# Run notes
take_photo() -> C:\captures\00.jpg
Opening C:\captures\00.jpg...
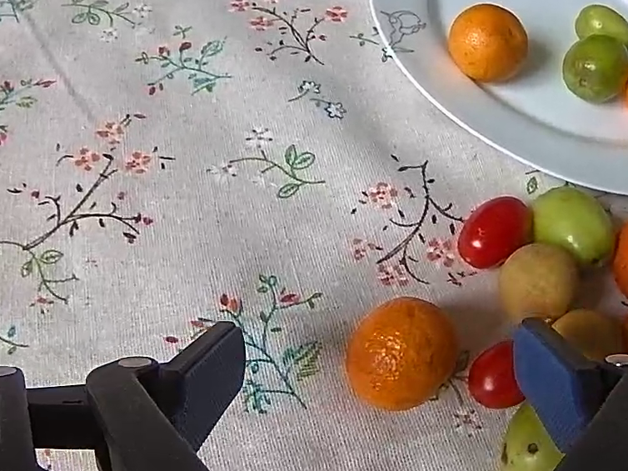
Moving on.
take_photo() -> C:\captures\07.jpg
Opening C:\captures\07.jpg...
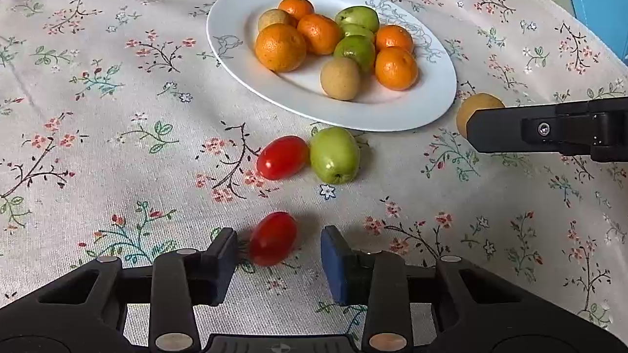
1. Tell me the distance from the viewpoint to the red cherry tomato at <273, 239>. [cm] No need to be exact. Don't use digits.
sixteen centimetres
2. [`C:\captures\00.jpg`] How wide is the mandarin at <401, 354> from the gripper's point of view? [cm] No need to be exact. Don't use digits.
three centimetres
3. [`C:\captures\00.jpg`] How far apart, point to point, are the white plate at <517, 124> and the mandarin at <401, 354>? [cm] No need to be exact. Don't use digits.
twelve centimetres
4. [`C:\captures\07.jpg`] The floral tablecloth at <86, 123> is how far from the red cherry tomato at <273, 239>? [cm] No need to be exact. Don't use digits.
thirteen centimetres
